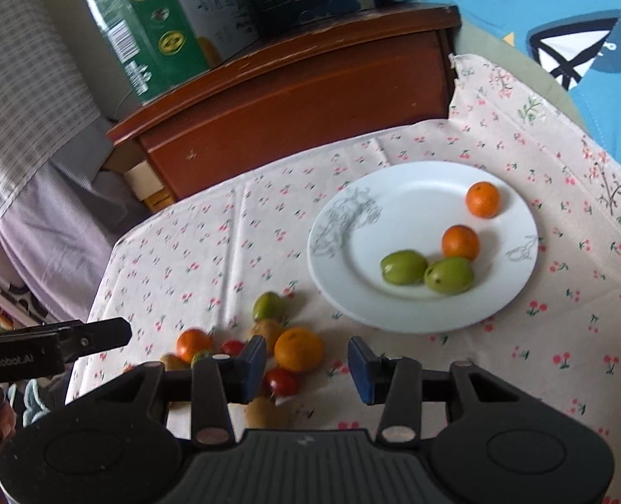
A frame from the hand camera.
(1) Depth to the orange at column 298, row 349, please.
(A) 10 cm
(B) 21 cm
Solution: (B)
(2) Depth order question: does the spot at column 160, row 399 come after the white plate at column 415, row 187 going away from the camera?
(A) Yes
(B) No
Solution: (B)
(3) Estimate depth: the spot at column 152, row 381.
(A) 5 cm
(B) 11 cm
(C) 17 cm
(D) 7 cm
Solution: (D)
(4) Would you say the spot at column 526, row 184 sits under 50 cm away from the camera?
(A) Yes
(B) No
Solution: (A)
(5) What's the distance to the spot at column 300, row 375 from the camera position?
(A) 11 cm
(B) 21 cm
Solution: (B)
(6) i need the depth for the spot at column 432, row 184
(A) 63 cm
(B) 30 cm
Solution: (B)
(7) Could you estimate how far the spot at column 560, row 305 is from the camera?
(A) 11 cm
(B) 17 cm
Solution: (B)
